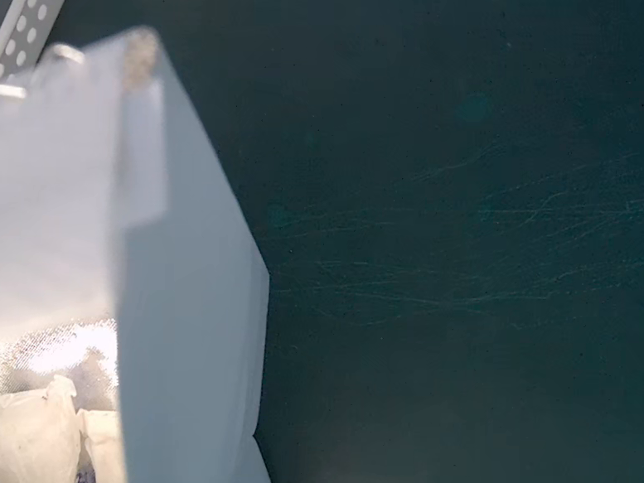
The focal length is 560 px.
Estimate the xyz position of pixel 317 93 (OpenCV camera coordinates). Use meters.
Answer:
(-0.006, -0.081, 0.350)

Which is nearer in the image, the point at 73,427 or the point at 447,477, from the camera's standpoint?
the point at 73,427

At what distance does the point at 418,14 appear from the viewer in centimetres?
35.9

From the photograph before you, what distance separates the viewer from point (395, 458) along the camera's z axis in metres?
0.325

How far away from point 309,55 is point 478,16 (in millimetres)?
91

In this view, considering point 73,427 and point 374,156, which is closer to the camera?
point 73,427

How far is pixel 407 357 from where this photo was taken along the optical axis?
333mm

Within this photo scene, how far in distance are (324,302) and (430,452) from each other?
9.3cm

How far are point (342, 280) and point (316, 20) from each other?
5.69 inches

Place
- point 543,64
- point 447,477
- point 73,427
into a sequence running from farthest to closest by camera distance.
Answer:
point 543,64 → point 447,477 → point 73,427

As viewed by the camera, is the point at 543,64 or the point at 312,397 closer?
the point at 312,397

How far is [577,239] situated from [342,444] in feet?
0.515

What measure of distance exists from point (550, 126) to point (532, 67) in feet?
0.104

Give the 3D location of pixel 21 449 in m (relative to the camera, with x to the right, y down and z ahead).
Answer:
(-0.164, 0.108, 0.273)

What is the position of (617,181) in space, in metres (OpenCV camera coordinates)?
(0.142, -0.027, 0.352)

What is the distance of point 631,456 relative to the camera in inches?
13.10

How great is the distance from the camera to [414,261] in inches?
13.38

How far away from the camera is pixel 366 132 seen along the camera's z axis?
0.348 meters

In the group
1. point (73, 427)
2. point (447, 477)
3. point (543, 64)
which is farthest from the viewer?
point (543, 64)

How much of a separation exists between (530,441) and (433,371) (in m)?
0.056

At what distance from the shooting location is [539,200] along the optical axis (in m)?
0.348

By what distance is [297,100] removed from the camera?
348mm

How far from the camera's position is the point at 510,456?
1.079 feet
